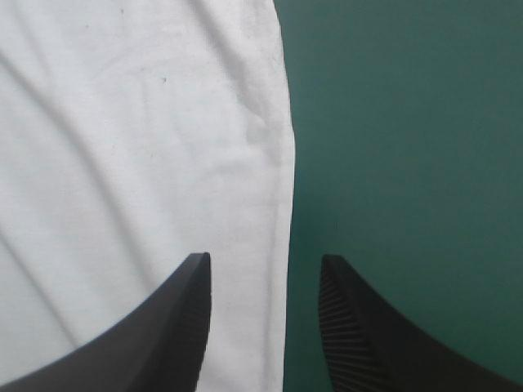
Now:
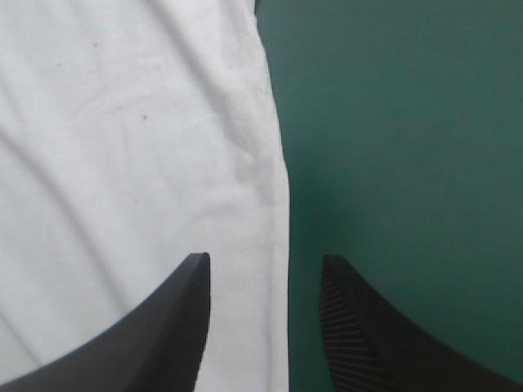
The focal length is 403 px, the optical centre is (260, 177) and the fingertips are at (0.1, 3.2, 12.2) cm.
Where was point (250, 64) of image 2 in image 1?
[266, 35]
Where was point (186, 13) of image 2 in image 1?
out of view
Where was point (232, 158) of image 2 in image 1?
[244, 121]
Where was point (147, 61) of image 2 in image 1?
[169, 28]
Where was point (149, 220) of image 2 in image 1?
[164, 173]
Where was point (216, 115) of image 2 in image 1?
[231, 81]
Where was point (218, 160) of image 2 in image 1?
[231, 122]
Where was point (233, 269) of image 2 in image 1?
[240, 222]
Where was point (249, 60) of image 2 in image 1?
[265, 31]
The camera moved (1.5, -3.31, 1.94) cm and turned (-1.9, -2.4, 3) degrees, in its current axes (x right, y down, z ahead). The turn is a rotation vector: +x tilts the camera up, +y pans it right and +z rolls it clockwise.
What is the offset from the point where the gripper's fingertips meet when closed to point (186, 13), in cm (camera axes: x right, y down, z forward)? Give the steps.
In image 1: out of view, so can't triangulate
Depth ≈ 23.6 cm
Right of the camera = (x - centre x) · depth / focal length = (186 - 260) · 23.6 / 403 = -4.3 cm
Down from the camera = (y - centre y) · depth / focal length = (13 - 177) · 23.6 / 403 = -9.6 cm
Offset = (right, down, depth) - fingertips = (-4.3, -9.6, 23.6) - (0.1, 3.2, 12.2) = (-4.4, -12.8, 11.4) cm
Is that point where the fingertips would close? no
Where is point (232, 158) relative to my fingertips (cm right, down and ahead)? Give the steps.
In image 1: (244, 121)
Lens distortion: small
With the camera's turn undone = (244, 121) rotated by (1.9, 2.4, -3) degrees = (258, 108)
Parallax in y = 108 - 158 = -50 px
Pixels from centre = 108 - 177 = -69 px
Depth = (focal length · move down - pixels from centre · move ahead) / parallax = (403 · (-3.31) - (-69) · 1.94) / (-50) = (-1333.93 - (-133.86)) / (-50) = -1200.07 / (-50) = 24.0 cm
Right of the camera = (x - centre x) · depth / focal length = (232 - 260) · 24.0 / 403 = -1.7 cm
Down from the camera = (y - centre y) · depth / focal length = (158 - 177) · 24.0 / 403 = -1.1 cm
Offset = (right, down, depth) - fingertips = (-1.7, -1.1, 24.0) - (0.1, 3.2, 12.2) = (-1.8, -4.3, 11.8) cm
Is that point where the fingertips would close? no
